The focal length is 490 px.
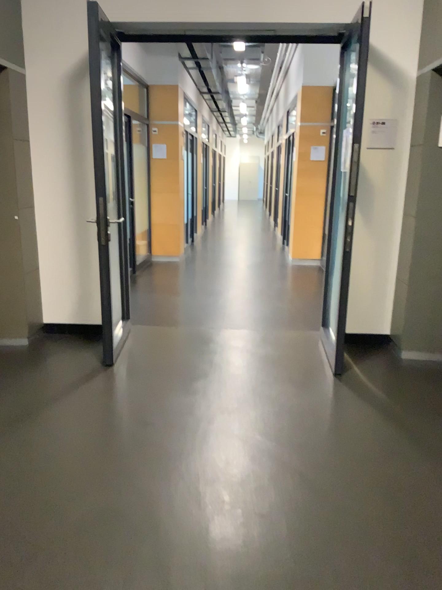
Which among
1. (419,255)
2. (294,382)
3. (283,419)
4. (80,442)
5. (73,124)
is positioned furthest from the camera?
(73,124)

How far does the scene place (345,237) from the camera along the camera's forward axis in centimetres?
387

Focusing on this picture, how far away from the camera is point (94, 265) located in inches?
162

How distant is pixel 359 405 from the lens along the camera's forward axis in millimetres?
3072

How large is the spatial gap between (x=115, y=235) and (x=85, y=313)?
724 millimetres

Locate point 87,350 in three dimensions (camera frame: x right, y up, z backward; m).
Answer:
(-1.07, -0.45, -3.92)

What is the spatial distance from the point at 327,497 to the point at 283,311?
286 centimetres

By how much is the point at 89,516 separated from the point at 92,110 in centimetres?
295

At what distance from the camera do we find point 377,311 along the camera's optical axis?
4066 millimetres

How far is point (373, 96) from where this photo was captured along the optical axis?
371 centimetres

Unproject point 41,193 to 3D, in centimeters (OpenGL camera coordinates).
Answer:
(-146, 81, -400)

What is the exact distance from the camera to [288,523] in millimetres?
2037

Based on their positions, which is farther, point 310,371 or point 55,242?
point 55,242

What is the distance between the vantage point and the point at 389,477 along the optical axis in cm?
235

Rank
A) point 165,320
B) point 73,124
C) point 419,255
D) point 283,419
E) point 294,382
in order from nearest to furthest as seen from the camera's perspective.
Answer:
point 283,419 < point 294,382 < point 419,255 < point 73,124 < point 165,320

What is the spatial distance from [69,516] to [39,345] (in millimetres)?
2192

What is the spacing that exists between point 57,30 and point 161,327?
250cm

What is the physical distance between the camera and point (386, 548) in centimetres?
191

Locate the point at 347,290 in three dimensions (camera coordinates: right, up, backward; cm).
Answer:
(96, 2, -376)

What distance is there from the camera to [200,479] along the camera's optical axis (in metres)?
2.31

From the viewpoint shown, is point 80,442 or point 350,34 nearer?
point 80,442

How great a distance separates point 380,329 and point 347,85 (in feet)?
6.36

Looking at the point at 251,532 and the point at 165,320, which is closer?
the point at 251,532
